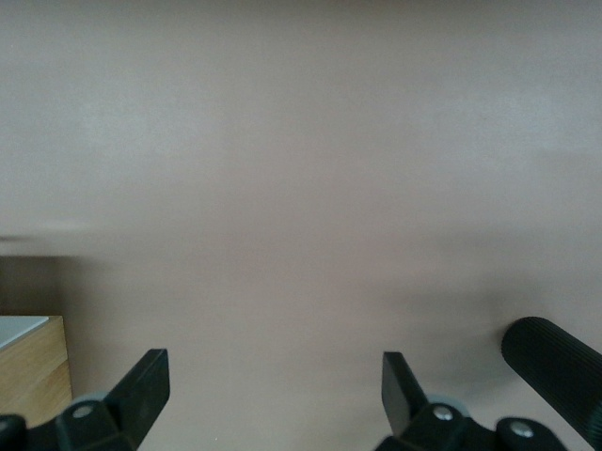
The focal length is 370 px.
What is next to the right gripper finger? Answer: A black ribbed cylinder.
Guess how far the box at (33,367) is from the lens. Roughly is fine. Answer: 51 cm.
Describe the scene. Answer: A plain, pale beige-grey surface fills most of the view. A wooden, box-like object with a pale blue-grey top is partly visible at the lower left, and a black ribbed cylinder comes in from the lower right. Two black gripper fingers with metal screws show along the bottom edge.
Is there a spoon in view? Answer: No, there's no spoon.
